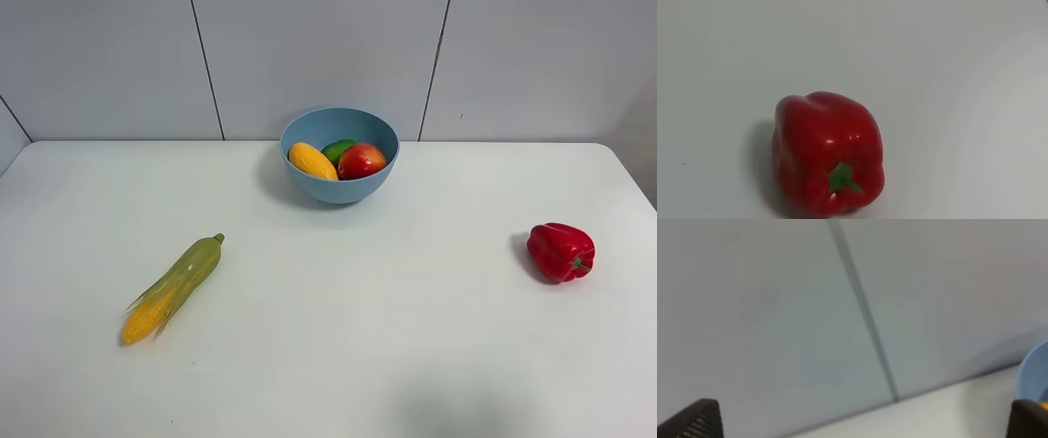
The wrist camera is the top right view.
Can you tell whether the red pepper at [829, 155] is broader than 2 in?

yes

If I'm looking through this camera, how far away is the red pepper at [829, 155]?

About 16.5 in.

